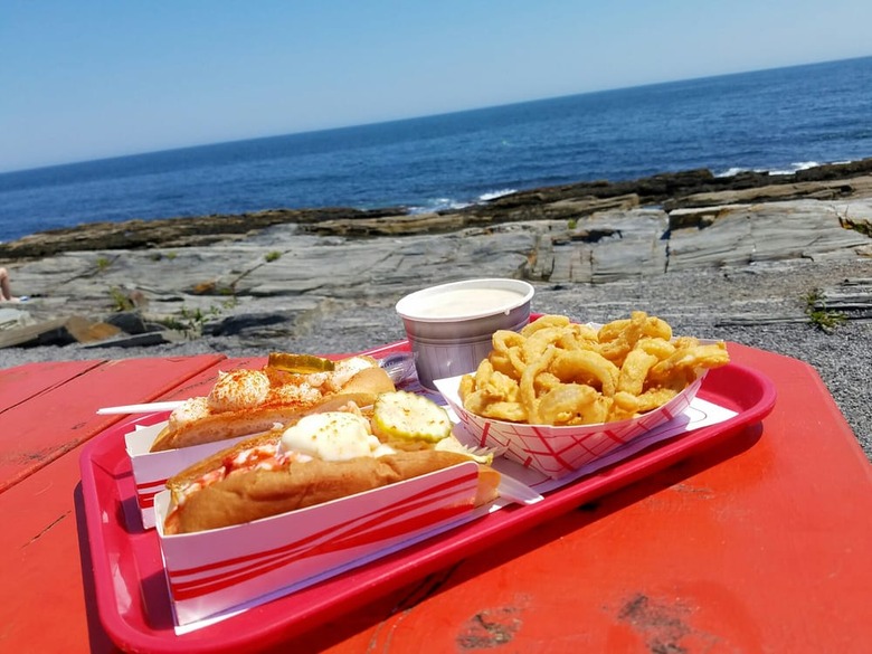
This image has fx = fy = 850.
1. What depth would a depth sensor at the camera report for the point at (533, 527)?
0.455 m
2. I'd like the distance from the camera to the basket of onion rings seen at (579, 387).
0.478 m
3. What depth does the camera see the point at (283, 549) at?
0.404 m
